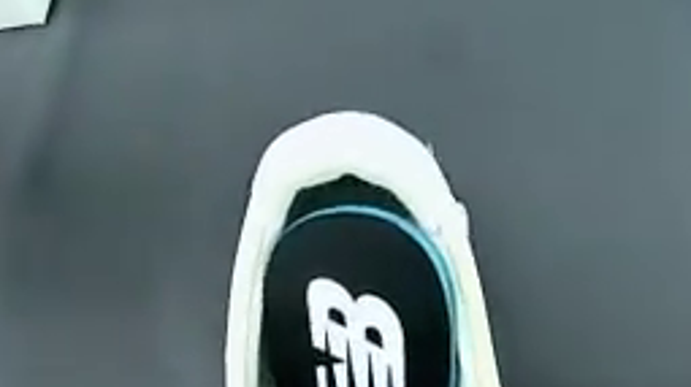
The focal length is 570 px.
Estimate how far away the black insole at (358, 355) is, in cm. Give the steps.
Physical span ≈ 5.9 cm
Opposite edges: (264, 355), (453, 355)
Span in pixels = 453 − 264 = 189 px
Distance from the camera = focal length × physical span ÷ span in pixels = 570 × 5.9 ÷ 189 = 17.8 cm
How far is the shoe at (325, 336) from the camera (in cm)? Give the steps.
Physical span ≈ 7.9 cm
Opposite edges: (228, 336), (489, 336)
Span in pixels = 489 − 228 = 261 px
Distance from the camera = focal length × physical span ÷ span in pixels = 570 × 7.9 ÷ 261 = 17.3 cm
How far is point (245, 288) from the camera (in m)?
0.172
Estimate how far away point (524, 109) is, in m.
0.248
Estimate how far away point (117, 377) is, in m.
0.242
